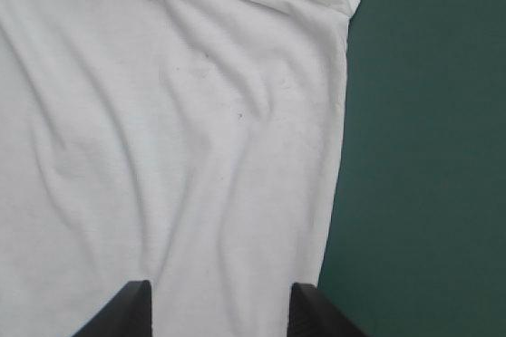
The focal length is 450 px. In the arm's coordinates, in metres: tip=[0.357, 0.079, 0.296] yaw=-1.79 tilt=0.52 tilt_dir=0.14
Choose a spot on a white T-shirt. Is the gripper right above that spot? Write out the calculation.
White T-shirt: pixel (153, 163)
Going straight down, the gripper lands at: (271, 275)
Offset right in the picture ≈ -0.094 m
Offset up in the picture ≈ 0.085 m
Picture right, in the arm's axes = (cos(yaw), sin(yaw)) = (cos(-1.79), sin(-1.79)) = (-0.217, -0.976)
Picture up, in the arm's axes = (-sin(yaw), cos(yaw)) = (0.976, -0.217)
Move = offset right × picture right + offset up × picture up = -0.094 × (-0.217, -0.976) + 0.085 × (0.976, -0.217) = (0.103, 0.073) m
New position = tip + move = (0.357, 0.079) + (0.103, 0.073) = (0.460, 0.152) m
Distance to move = √(0.103² + 0.073²) = 0.126 m
Lined up (within 0.02 m)? 0.126 ≥ 0.02, so no
